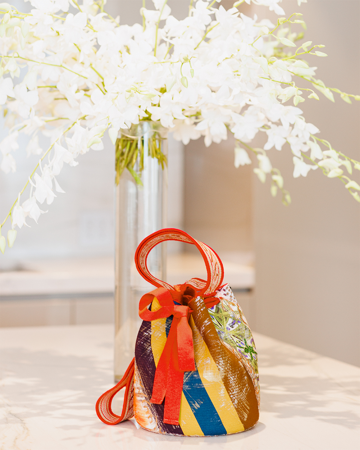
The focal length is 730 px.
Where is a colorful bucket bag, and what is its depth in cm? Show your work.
Pixel: (188, 356)
Edge pixels: (186, 233), (190, 435)
Span in the image = sqrt((190 - 186)^2 + (435 - 233)^2) = 202 px
Actual span ≈ 31.4 cm
Depth = focal length * actual span / span in the image = 730 * 31.4 / 202 = 113.5 cm
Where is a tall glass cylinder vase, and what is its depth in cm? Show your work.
Pixel: (136, 227)
Edge pixels: (118, 380), (147, 120)
Span in the image = sqrt((147 - 118)^2 + (380 - 120)^2) = 262 px
Actual span ≈ 49.9 cm
Depth = focal length * actual span / span in the image = 730 * 49.9 / 262 = 139.0 cm
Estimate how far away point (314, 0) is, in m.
2.013
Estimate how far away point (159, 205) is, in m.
1.398
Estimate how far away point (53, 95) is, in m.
1.476
